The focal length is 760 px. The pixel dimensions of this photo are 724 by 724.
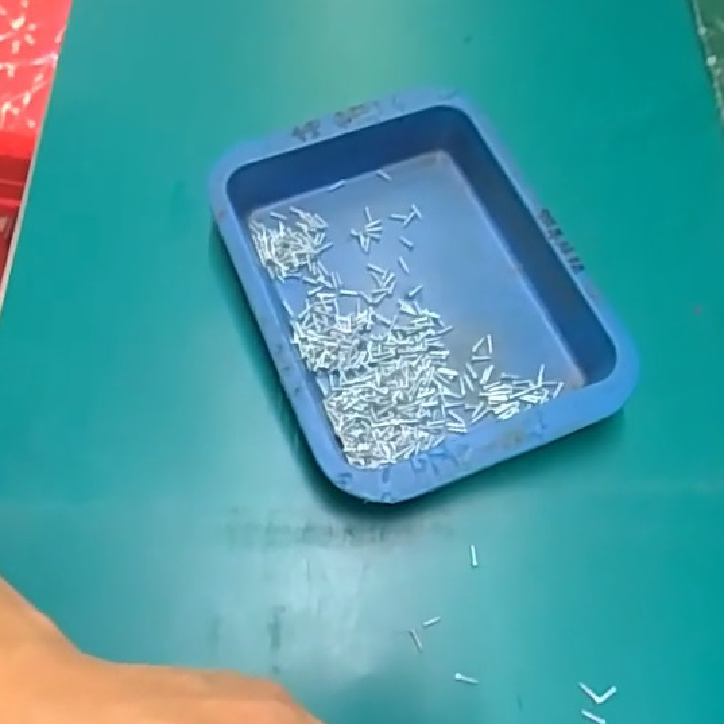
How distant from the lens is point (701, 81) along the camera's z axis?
0.361 metres

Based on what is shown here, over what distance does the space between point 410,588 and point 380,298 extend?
0.110 meters

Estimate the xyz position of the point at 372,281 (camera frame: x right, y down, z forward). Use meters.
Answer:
(0.004, -0.032, 0.302)

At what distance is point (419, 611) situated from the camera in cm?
25.4

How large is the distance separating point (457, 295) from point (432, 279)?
0.040ft

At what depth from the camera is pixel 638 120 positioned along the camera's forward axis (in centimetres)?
35.0

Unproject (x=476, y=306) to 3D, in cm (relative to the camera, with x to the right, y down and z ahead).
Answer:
(4.5, -2.2, 29.9)

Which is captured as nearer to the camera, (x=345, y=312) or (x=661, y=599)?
(x=661, y=599)

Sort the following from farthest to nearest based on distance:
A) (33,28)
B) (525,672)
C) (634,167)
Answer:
1. (33,28)
2. (634,167)
3. (525,672)

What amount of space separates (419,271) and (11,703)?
0.202 metres

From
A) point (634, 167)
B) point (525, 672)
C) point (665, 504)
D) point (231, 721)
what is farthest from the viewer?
point (634, 167)

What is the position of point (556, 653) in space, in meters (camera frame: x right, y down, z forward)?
(0.064, 0.096, 0.251)

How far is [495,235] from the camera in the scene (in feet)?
1.036

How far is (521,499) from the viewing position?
0.271m

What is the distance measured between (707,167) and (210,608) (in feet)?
0.916

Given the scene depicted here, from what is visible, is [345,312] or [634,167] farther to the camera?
[634,167]

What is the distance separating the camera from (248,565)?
25.7 cm

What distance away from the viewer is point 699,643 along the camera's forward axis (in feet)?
0.832

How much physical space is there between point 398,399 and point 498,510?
0.173 ft

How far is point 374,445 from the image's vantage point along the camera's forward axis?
0.271 meters

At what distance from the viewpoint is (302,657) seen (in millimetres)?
247

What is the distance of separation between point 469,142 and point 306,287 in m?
0.096

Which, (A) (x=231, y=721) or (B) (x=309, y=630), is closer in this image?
(A) (x=231, y=721)
